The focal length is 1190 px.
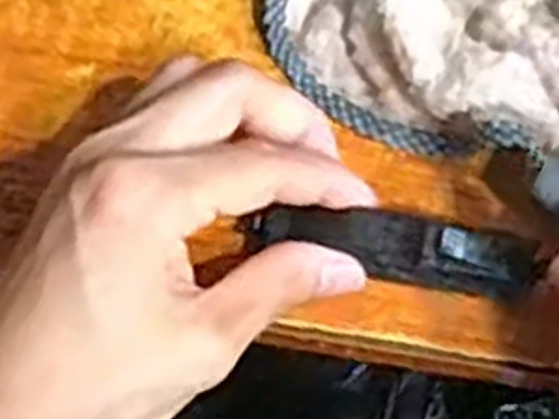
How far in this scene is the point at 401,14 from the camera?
329 millimetres

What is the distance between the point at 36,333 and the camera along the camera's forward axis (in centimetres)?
28.2

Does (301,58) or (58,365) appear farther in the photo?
(301,58)

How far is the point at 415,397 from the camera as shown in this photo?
670mm

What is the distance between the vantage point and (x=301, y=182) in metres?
0.311

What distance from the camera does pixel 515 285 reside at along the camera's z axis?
0.328m

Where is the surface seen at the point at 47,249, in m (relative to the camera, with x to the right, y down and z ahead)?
(-0.056, 0.010, 0.288)

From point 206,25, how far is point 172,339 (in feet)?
0.370

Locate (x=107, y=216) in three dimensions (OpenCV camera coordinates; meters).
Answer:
(-0.040, 0.002, 0.282)

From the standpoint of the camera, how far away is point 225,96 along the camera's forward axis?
314 millimetres

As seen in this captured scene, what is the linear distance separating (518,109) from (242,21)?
91 mm

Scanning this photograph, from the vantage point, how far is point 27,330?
0.284 metres

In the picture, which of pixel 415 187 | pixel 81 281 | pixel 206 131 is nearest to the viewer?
pixel 81 281

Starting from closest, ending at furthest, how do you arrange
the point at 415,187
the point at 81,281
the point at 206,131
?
the point at 81,281 → the point at 206,131 → the point at 415,187

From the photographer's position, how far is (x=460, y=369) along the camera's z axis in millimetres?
334

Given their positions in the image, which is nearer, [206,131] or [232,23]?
[206,131]

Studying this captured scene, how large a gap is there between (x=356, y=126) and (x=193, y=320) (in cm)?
8.8

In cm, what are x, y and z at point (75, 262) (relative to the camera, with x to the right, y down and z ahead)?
(-4.8, 1.3, 28.2)

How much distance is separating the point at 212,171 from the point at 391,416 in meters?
0.402

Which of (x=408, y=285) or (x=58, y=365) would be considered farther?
(x=408, y=285)

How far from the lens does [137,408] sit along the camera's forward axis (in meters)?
0.291

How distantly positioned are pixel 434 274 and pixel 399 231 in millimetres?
15

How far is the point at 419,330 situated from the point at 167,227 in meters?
0.086
